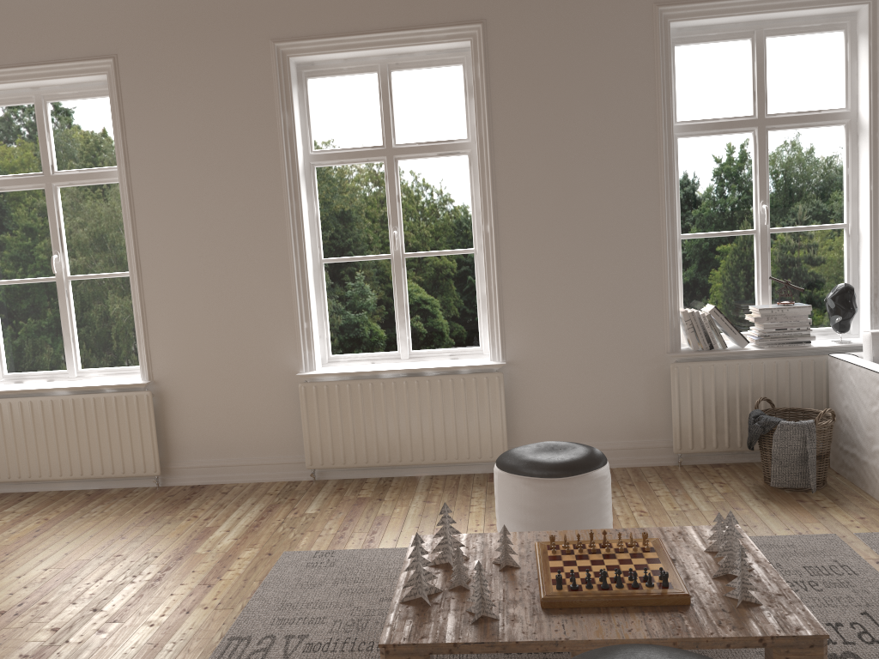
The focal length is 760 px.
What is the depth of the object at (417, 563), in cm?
233.6
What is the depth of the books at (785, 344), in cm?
439.6
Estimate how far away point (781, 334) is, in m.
4.407
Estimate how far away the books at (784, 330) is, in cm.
439.7
